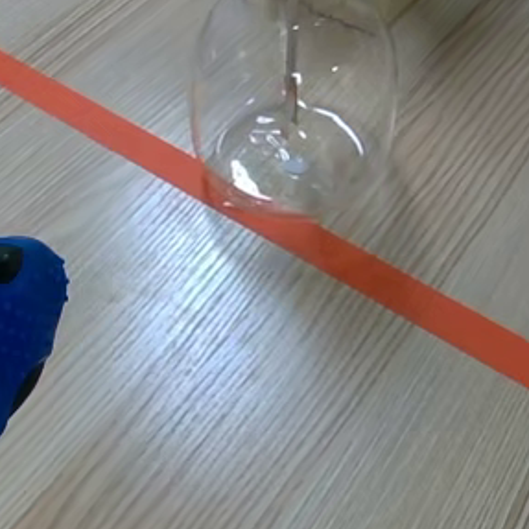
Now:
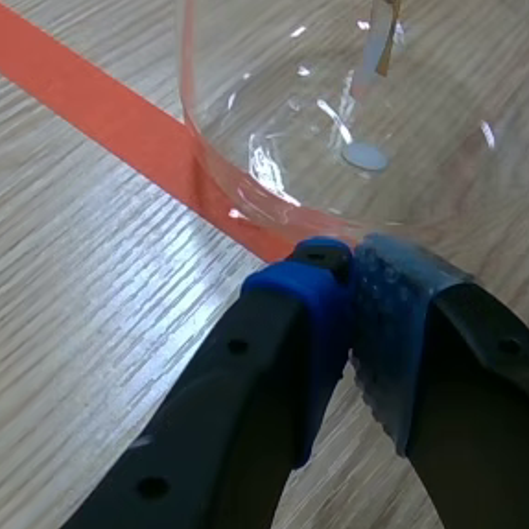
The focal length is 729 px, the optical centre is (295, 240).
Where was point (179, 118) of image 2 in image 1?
[192, 155]
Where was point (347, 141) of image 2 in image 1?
[285, 158]
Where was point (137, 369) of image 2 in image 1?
[185, 282]
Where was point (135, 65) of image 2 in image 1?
[164, 126]
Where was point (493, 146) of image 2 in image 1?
[362, 155]
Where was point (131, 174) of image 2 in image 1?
[170, 188]
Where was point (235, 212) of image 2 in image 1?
[226, 203]
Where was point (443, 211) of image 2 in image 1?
[336, 192]
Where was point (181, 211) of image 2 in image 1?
[198, 204]
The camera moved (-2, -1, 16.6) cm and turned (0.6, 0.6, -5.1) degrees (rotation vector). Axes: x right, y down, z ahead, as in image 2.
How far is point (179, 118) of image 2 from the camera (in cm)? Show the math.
Match in image 1: (192, 155)
Lens distortion: small
Without the rotation = (192, 155) rotated by (-0.6, -0.6, 5.1) degrees = (192, 153)
Disparity in y = 153 - 118 = 35 px
Pixels from centre = 153 - 240 = -87 px
Depth = (focal length · move down - pixels from centre · move ahead) / disparity = (729 · (-1) - (-87) · 16.6) / 35 = (-729 - (-1444.2)) / 35 = 715.2 / 35 = 20.4 cm
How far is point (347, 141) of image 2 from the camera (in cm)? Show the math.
Match in image 1: (285, 158)
Lens distortion: small
Without the rotation = (285, 158) rotated by (-0.6, -0.6, 5.1) degrees = (284, 165)
Disparity in x = 284 - 347 = -63 px
Pixels from centre = 284 - 295 = -11 px
Depth = (focal length · move right - pixels from centre · move ahead) / disparity = (729 · (-2) - (-11) · 16.6) / (-63) = (-1458 - (-182.6)) / (-63) = -1275.4 / (-63) = 20.2 cm
